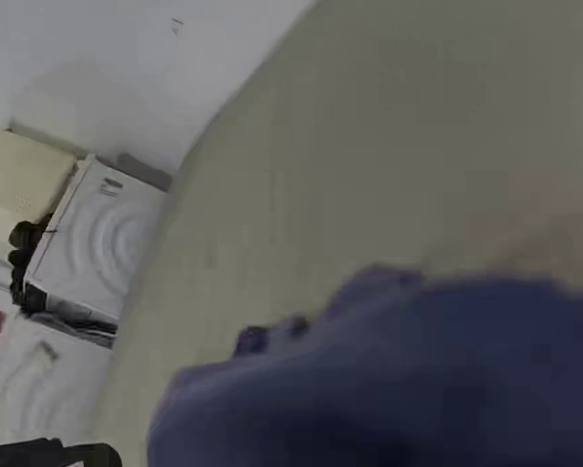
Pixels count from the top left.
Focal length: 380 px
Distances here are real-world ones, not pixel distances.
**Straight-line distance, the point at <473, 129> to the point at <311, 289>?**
12.8 centimeters

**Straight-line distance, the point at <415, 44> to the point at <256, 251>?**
21.4 centimeters

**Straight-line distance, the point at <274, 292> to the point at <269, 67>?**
72.0 centimeters

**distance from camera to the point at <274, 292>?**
26.8 centimeters

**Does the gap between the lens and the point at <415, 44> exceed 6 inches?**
yes

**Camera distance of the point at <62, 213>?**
117.9 centimeters

